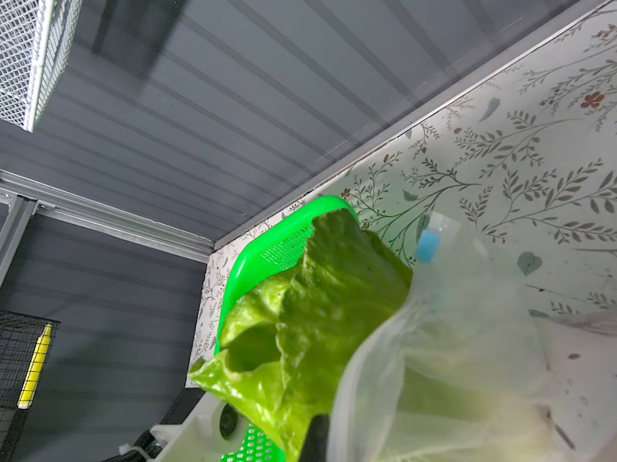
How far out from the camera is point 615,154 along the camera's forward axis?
0.808 ft

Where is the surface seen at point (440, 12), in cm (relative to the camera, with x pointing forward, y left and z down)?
(35.5, -14.1, -21.6)

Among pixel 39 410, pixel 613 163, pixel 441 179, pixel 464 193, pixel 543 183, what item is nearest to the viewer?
pixel 613 163

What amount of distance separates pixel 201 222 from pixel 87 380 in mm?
376

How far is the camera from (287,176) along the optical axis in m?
0.641

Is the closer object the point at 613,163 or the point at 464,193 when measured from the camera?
the point at 613,163

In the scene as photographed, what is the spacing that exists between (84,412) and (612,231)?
0.863 metres

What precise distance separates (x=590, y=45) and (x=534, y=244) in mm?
174

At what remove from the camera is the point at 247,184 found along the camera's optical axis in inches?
26.58

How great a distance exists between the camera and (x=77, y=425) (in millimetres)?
670

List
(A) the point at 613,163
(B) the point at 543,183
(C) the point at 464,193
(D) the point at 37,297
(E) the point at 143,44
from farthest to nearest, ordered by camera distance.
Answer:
1. (D) the point at 37,297
2. (E) the point at 143,44
3. (C) the point at 464,193
4. (B) the point at 543,183
5. (A) the point at 613,163

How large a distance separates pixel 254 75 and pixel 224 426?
1.252 feet

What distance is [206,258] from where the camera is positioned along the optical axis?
915mm

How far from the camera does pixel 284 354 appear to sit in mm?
135

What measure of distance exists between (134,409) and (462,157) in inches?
30.71

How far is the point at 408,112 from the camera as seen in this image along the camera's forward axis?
47.7 cm

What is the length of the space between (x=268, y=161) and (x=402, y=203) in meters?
0.283

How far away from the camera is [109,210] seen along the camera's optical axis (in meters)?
0.796

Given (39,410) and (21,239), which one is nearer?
(39,410)

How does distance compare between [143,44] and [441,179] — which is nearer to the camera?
[441,179]

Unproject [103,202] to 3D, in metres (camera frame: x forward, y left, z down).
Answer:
(0.777, 0.443, -0.057)

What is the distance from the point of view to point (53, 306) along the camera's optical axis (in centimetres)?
70.5

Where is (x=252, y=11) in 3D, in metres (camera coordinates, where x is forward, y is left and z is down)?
(0.376, 0.058, -0.221)
